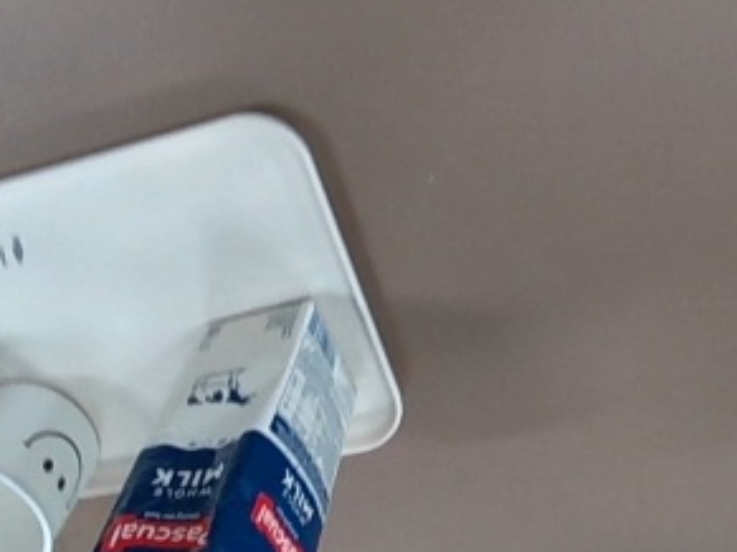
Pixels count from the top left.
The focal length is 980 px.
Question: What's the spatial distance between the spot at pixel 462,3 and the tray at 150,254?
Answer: 229 millimeters.

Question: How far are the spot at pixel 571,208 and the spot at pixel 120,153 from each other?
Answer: 244 millimeters.

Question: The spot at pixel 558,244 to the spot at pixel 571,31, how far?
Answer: 115 millimeters.

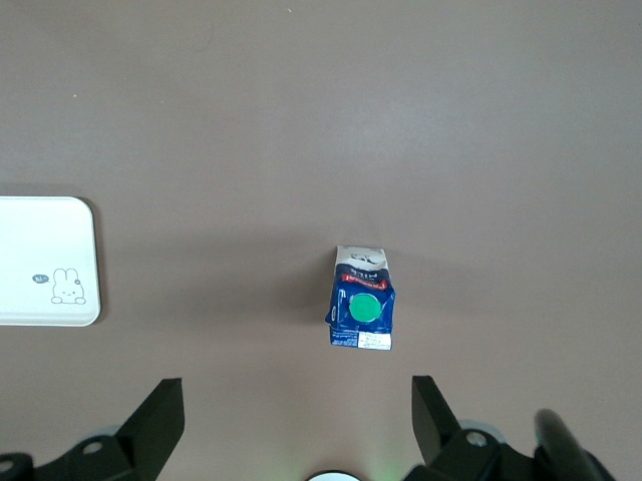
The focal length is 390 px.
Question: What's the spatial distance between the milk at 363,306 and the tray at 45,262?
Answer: 554 millimeters.

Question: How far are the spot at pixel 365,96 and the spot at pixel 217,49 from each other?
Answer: 234 millimeters.

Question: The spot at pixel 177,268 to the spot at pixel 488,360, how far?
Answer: 545 millimeters.

